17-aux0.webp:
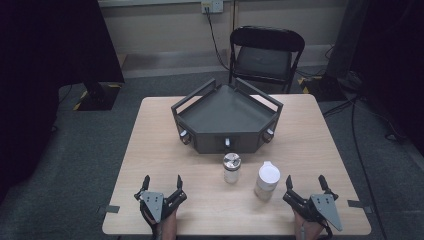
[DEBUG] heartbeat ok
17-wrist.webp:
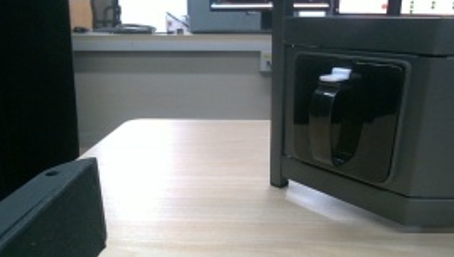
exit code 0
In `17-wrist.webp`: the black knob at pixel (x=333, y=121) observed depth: 0.21 m
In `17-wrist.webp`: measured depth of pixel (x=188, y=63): 1.62 m
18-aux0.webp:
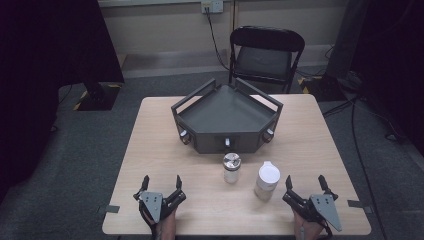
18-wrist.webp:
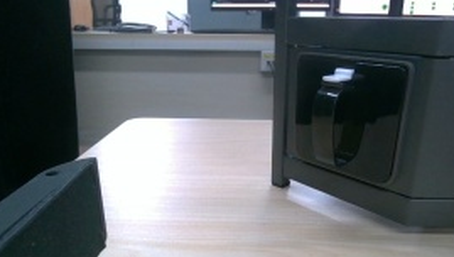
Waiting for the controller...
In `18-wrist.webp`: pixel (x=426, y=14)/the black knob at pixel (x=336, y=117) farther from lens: Pixel (x=426, y=14)
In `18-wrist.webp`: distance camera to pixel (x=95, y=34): 1.59 m
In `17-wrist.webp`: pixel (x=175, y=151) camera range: 0.40 m
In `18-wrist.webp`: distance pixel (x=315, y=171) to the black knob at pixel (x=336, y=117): 0.06 m
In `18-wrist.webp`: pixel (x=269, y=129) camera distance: 0.50 m
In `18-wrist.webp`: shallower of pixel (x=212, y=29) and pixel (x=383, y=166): Pixel (x=383, y=166)
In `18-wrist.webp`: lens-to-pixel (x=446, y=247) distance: 0.21 m
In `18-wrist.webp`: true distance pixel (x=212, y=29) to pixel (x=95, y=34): 0.61 m
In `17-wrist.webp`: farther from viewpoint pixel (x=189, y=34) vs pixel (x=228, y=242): Pixel (x=189, y=34)
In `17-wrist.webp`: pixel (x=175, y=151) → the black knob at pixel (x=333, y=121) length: 0.22 m
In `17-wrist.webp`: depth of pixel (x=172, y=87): 1.65 m
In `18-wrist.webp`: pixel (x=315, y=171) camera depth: 0.27 m
